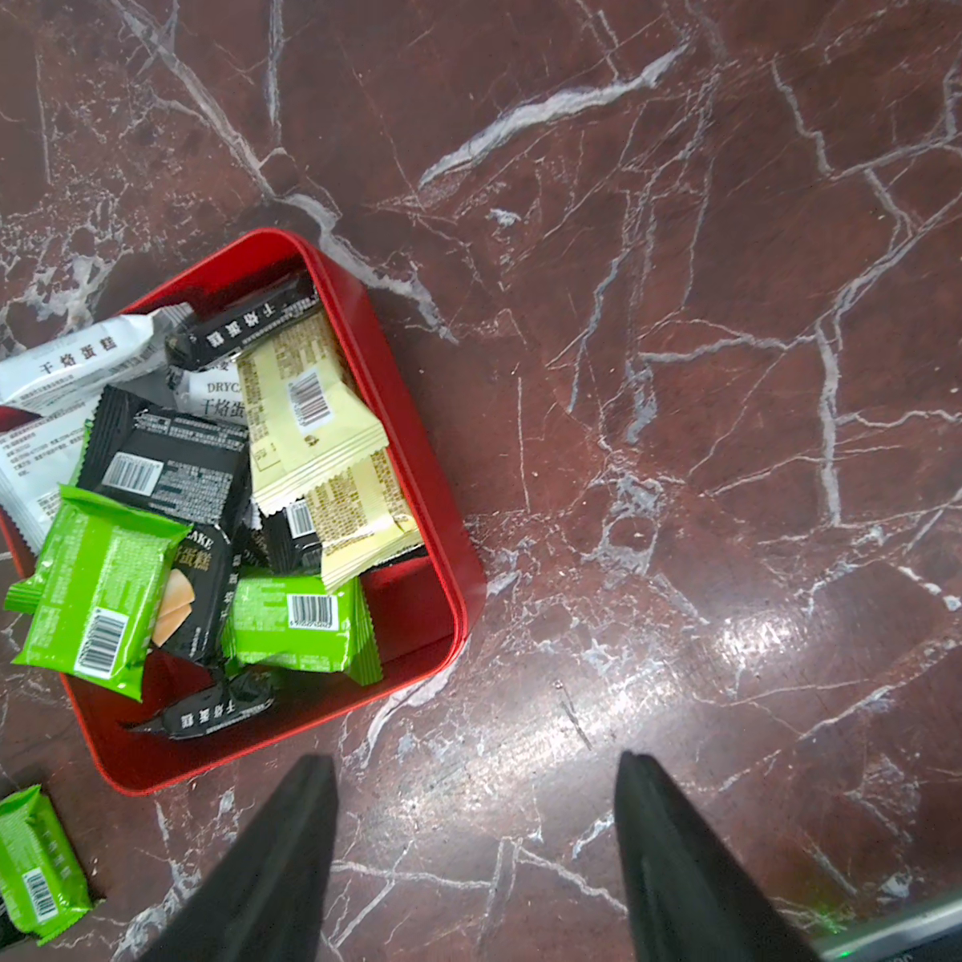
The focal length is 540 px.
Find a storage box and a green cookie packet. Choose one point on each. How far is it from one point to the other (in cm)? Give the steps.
Storage box: pixel (424, 592), depth ≈ 27.1 cm
Green cookie packet: pixel (301, 626), depth ≈ 24.7 cm
Offset in the image plane ≈ 5.5 cm
Depth offset = 27.1 - 24.7 = 2.4 cm
Total distance = √(offset in the image plane² + depth offset²) = √(5.5² + 2.4²) = 6.0 cm
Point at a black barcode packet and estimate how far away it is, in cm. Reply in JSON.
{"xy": [167, 462], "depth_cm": 24.1}
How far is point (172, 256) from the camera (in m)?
0.292
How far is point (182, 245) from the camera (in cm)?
29.1
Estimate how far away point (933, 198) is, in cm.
22.7
